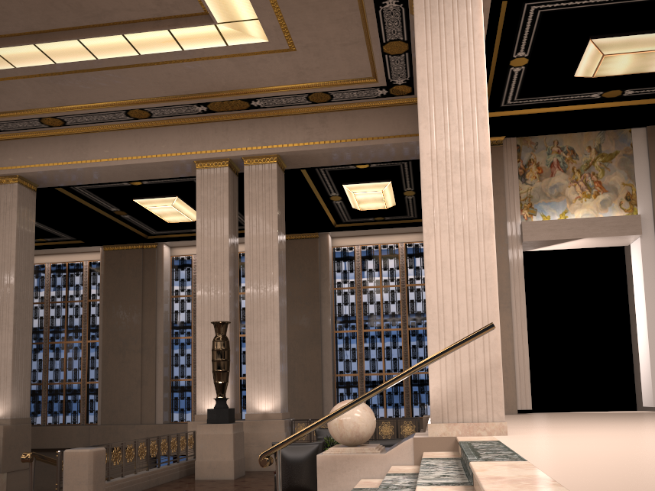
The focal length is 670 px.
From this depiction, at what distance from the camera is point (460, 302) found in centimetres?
654

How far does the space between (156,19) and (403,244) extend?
1142 centimetres

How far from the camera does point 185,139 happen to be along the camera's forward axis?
47.1 ft

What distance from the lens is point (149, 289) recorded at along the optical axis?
21.2 m

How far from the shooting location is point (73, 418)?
21.3 m

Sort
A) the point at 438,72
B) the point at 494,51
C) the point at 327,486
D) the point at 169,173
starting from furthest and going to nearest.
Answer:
the point at 169,173 > the point at 494,51 > the point at 438,72 > the point at 327,486

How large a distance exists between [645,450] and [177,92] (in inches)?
444

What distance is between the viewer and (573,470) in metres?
3.32

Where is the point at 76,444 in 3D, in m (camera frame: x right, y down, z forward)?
(-7.71, 6.09, 20.14)

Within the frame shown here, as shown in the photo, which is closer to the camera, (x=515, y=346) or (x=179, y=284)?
(x=515, y=346)

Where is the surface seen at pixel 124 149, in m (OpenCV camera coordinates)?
(-4.29, -2.01, 14.54)

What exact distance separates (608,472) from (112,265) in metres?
20.1

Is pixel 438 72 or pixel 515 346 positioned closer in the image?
pixel 438 72

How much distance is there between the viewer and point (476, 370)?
6.37 metres

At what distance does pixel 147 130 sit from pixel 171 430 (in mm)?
9466

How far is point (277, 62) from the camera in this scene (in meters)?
12.4

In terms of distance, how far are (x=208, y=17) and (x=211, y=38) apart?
48 cm

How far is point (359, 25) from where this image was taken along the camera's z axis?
1129 cm

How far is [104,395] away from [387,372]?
28.8 ft

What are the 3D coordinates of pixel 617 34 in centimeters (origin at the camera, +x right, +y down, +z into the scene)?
(420, -303, 1012)

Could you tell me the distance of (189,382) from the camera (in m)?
20.9

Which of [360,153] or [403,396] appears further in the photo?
[403,396]

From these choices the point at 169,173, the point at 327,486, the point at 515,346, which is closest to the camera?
the point at 327,486
